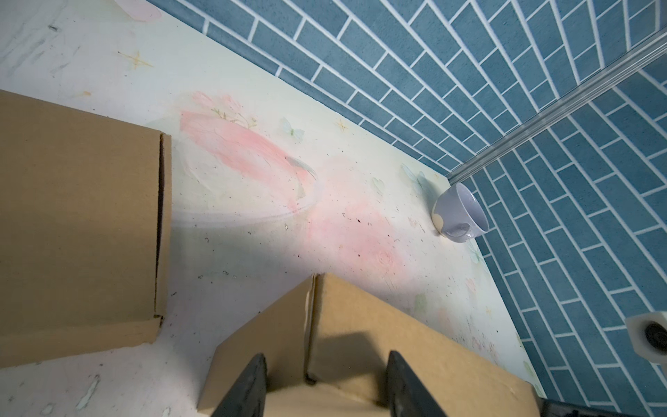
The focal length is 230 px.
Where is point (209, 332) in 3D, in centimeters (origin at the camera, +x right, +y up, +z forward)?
(-9.4, -7.9, 19.2)

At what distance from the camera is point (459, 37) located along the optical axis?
0.438m

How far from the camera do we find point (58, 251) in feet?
0.428

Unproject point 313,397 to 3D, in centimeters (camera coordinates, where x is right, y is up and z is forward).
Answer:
(-0.4, -5.7, 8.4)

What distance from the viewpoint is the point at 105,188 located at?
6.15 inches

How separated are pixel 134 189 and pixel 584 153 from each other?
0.884 metres

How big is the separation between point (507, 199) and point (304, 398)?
2.691ft

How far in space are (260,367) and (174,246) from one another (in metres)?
0.163

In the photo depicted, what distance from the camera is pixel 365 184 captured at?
17.25 inches

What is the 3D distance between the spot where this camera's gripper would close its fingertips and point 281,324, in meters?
0.024

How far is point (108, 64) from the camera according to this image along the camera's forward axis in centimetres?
24.2

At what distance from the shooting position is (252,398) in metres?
0.075

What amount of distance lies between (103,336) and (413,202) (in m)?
0.526

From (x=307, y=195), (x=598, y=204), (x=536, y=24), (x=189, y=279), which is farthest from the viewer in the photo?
(x=598, y=204)

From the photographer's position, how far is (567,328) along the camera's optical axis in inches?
21.50

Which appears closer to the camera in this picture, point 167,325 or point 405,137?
point 167,325

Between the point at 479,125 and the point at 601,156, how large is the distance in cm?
26.3

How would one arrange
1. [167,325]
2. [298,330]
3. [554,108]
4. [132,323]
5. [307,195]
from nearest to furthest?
[298,330], [132,323], [167,325], [307,195], [554,108]

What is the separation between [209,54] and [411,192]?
1.486 feet

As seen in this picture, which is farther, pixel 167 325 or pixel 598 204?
pixel 598 204

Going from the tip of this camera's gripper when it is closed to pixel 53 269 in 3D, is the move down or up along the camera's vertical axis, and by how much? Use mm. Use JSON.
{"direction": "up", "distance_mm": 30}

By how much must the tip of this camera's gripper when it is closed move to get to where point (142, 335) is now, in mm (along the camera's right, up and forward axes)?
(-119, -14, 59)

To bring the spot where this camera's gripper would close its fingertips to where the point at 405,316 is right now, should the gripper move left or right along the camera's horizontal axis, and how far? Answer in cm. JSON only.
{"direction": "right", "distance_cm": 4.3}

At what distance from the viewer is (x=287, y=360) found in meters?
0.088

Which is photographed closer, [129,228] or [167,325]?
[129,228]

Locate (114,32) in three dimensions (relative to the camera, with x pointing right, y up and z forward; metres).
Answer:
(-0.234, 0.204, 0.261)

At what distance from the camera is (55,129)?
0.154 meters
